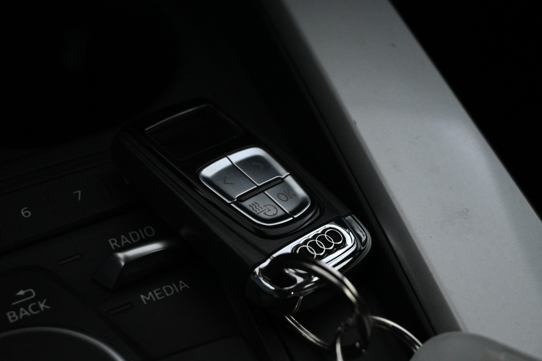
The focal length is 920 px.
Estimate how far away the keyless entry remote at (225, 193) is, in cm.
27.3
